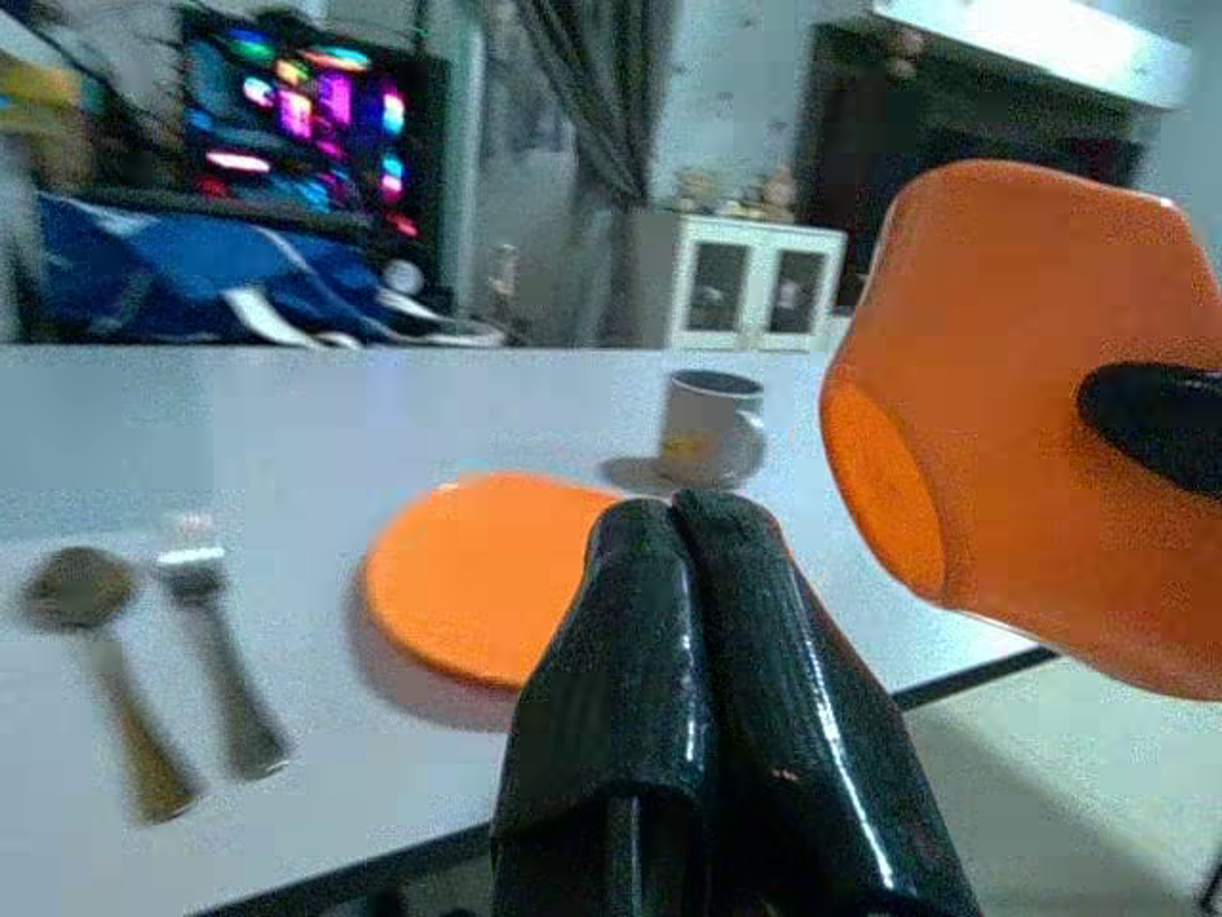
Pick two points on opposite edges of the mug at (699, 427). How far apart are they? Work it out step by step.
Real size: about 7.8 cm
Edge pixels: (665, 425), (764, 432)
Size in pixels = sqrt((764 - 665)^2 + (432 - 425)^2) = 99 px
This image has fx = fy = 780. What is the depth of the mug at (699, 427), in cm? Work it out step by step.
Depth = focal length * real size / size in pixels = 780 * 7.8 / 99 = 61.5 cm
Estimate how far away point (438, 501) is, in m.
0.497
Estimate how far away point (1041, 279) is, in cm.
21.4
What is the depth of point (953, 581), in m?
0.232
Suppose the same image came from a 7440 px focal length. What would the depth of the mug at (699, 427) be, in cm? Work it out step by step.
Depth = focal length * real size / size in pixels = 7440 * 7.8 / 99 = 586.2 cm
